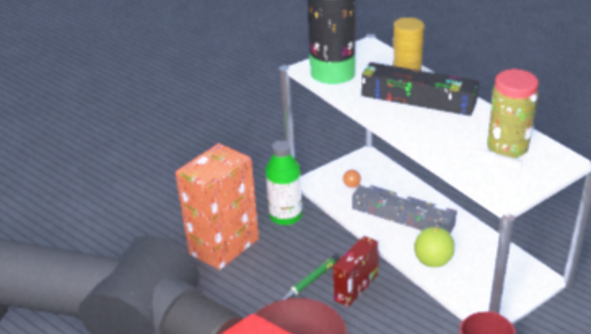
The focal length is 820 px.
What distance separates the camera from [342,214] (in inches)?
57.33

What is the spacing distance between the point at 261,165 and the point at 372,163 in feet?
0.693

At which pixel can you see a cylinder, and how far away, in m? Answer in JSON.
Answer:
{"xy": [407, 43], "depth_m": 1.325}

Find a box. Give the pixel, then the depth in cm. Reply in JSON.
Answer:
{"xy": [355, 271], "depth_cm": 125.8}

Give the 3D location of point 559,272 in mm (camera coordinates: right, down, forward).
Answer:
(437, 176, 1319)

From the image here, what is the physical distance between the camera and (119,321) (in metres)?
1.031

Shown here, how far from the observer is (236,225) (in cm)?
136.1

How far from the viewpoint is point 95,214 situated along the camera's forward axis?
1.499m

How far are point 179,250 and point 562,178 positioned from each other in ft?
1.747

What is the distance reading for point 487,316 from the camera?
3.747ft

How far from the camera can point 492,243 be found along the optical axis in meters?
1.374

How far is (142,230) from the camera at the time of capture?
1.458 meters

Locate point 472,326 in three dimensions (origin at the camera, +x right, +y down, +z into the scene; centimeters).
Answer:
(25.3, 22.8, 114.8)

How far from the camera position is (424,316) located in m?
1.257
